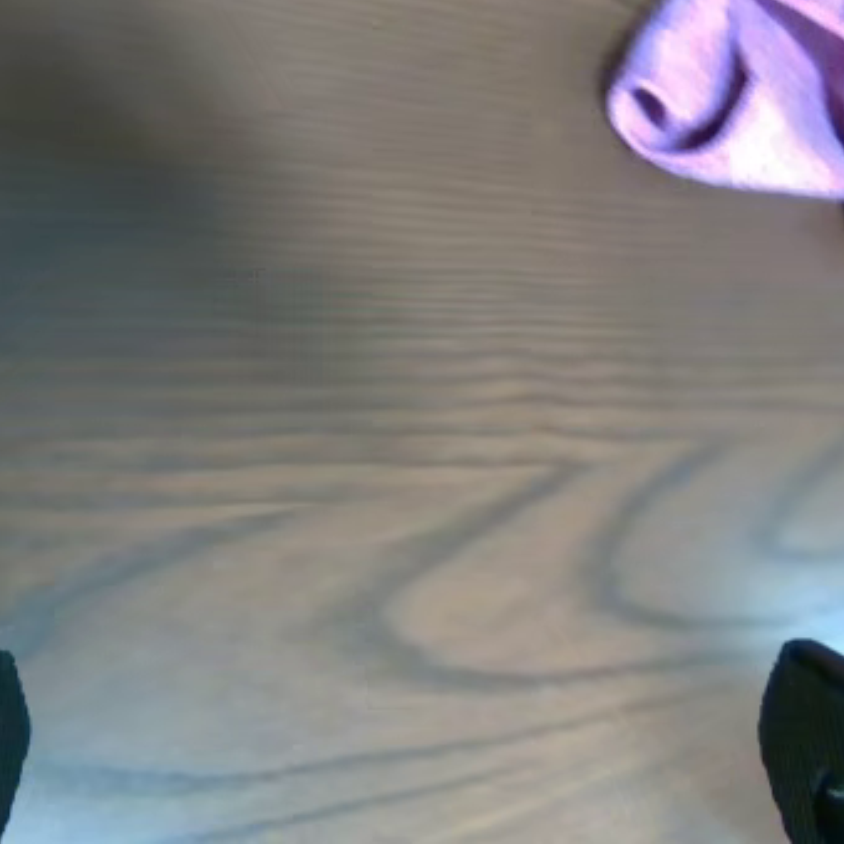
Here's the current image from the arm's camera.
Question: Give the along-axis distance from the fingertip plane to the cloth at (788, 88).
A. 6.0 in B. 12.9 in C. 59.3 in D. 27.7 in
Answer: B.

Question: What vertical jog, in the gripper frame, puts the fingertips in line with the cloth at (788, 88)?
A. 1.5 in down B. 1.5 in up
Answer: B.

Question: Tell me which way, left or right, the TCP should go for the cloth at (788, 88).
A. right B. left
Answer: A.

